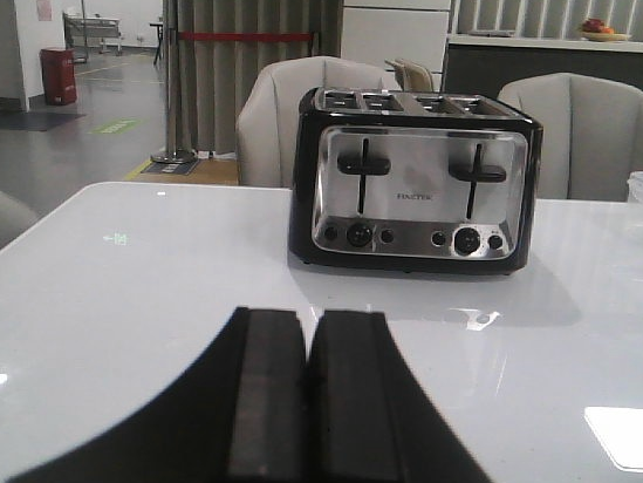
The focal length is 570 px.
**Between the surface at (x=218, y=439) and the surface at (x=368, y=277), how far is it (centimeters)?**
Approximately 56 centimeters.

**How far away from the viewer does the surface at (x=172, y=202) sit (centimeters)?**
Maybe 85 centimeters.

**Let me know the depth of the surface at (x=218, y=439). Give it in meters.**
Its depth is about 0.07 meters.

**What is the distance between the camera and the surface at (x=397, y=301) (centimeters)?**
The camera is 58 centimeters from the surface at (x=397, y=301).

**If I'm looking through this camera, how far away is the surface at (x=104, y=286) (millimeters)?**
Somewhere near 585 millimeters.

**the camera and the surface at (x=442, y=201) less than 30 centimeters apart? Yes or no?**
No

